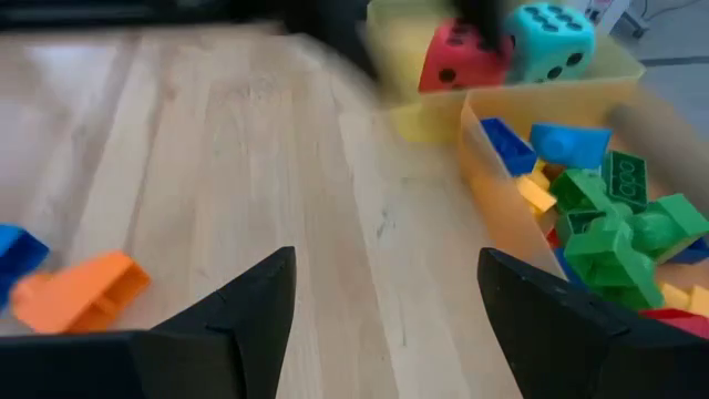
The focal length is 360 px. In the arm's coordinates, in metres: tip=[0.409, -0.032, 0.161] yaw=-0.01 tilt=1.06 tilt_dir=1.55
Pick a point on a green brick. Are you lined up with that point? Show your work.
Green brick: at (624, 166)
Where the gripper would land if lowered vertically: (367, 391)
Offset right in the picture ≈ 0.244 m
Offset up in the picture ≈ 0.186 m
Picture right, in the arm's axes = (cos(yaw), sin(yaw)) = (cos(-0.01), sin(-0.01)) = (1.000, -0.010)
Picture up, in the arm's axes = (-sin(yaw), cos(yaw)) = (0.010, 1.000)
Move = offset right * picture right + offset up * picture up = 0.244 * (1.000, -0.010) + 0.186 * (0.010, 1.000) = (0.246, 0.184) m
Target = tip + move = (0.409, -0.032) + (0.246, 0.184) = (0.655, 0.152) m
Length of the move = sqrt(0.246^2 + 0.184^2) = 0.307 m
Lined up (within 0.02 m)? 0.307 >= 0.02, so no
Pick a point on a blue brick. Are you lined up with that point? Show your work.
Blue brick: at (517, 155)
Where the gripper would land if lowered vertically: (367, 391)
Offset right in the picture ≈ 0.123 m
Offset up in the picture ≈ 0.162 m
Picture right, in the arm's axes = (cos(yaw), sin(yaw)) = (cos(-0.01), sin(-0.01)) = (1.000, -0.010)
Picture up, in the arm's axes = (-sin(yaw), cos(yaw)) = (0.010, 1.000)
Move = offset right * picture right + offset up * picture up = 0.123 * (1.000, -0.010) + 0.162 * (0.010, 1.000) = (0.125, 0.161) m
Target = tip + move = (0.409, -0.032) + (0.125, 0.161) = (0.534, 0.129) m
Length of the move = sqrt(0.125^2 + 0.161^2) = 0.204 m
Lined up (within 0.02 m)? 0.204 >= 0.02, so no
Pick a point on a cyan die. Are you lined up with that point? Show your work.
Cyan die: at (550, 29)
Where the gripper would land if lowered vertically: (367, 391)
Offset right in the picture ≈ 0.186 m
Offset up in the picture ≈ 0.311 m
Picture right, in the arm's axes = (cos(yaw), sin(yaw)) = (cos(-0.01), sin(-0.01)) = (1.000, -0.010)
Picture up, in the arm's axes = (-sin(yaw), cos(yaw)) = (0.010, 1.000)
Move = offset right * picture right + offset up * picture up = 0.186 * (1.000, -0.010) + 0.311 * (0.010, 1.000) = (0.189, 0.309) m
Target = tip + move = (0.409, -0.032) + (0.189, 0.309) = (0.598, 0.277) m
Length of the move = sqrt(0.189^2 + 0.309^2) = 0.362 m
Lined up (within 0.02 m)? 0.362 >= 0.02, so no
